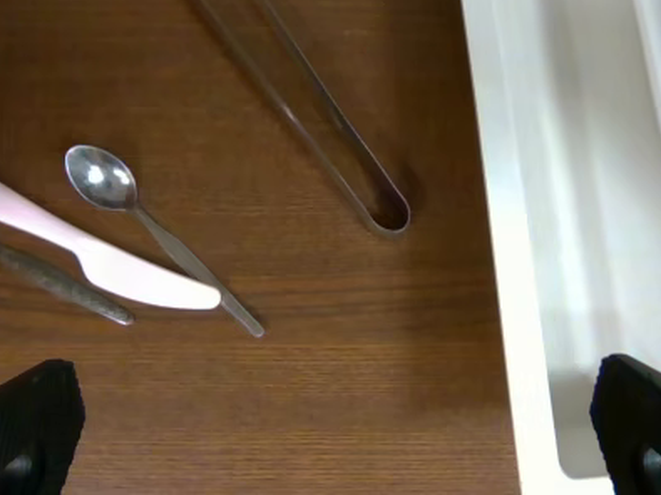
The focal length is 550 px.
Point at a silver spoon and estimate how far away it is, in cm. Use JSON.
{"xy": [99, 174], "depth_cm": 28.2}
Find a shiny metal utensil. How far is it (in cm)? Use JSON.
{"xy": [390, 224], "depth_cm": 29.9}
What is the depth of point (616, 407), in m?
0.09
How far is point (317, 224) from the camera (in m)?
0.30
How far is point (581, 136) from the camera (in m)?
0.31
